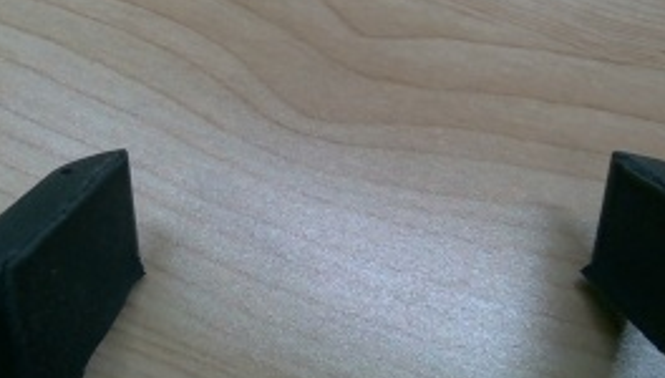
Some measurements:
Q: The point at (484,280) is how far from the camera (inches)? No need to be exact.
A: 4
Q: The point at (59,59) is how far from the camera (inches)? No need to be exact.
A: 5
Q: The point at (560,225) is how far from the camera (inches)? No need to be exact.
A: 4
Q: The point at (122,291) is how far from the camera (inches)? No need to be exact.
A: 3
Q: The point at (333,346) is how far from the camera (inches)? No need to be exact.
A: 4
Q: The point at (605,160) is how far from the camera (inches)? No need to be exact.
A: 4
